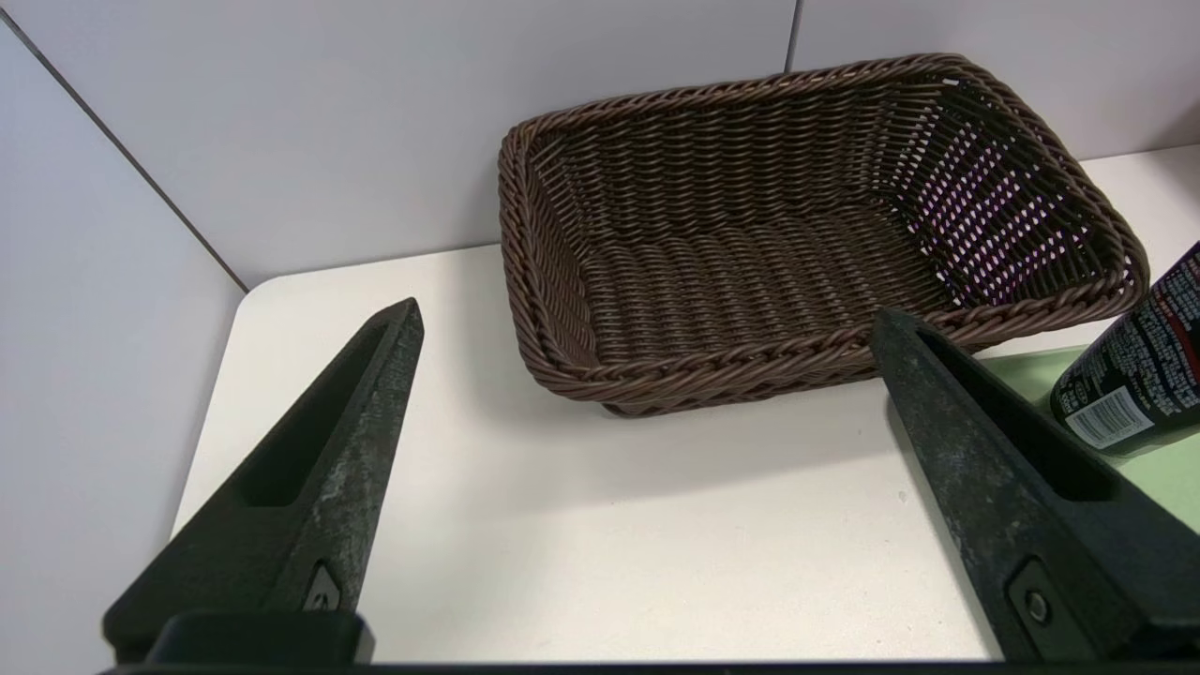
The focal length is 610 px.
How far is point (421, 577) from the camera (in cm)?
32.1
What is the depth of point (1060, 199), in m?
0.309
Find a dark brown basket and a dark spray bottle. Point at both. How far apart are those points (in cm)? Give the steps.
Dark brown basket: at (797, 235), depth ~ 41.8 cm
Dark spray bottle: at (1135, 374), depth ~ 26.6 cm
Offset in the image plane ~ 13.2 cm
Depth offset = 41.8 - 26.6 = 15.2 cm
Straight-line distance = sqrt(offset in the image plane**2 + depth offset**2) = sqrt(13.2**2 + 15.2**2) = 20.1 cm
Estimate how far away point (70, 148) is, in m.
0.323
